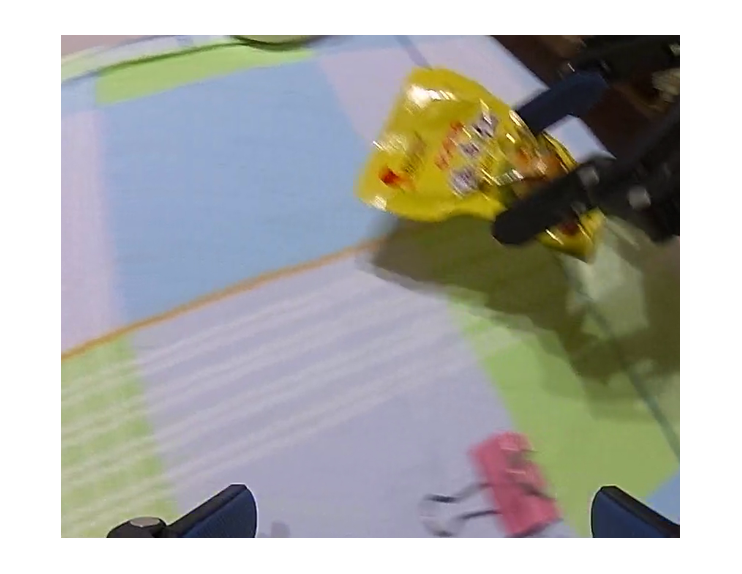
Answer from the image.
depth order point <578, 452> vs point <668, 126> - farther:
point <578, 452>
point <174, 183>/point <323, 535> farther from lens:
point <174, 183>
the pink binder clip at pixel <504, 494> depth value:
207 mm
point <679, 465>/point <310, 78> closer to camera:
point <679, 465>
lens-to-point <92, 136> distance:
292 mm
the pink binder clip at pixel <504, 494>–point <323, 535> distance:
76 mm
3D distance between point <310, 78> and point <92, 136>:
147 mm
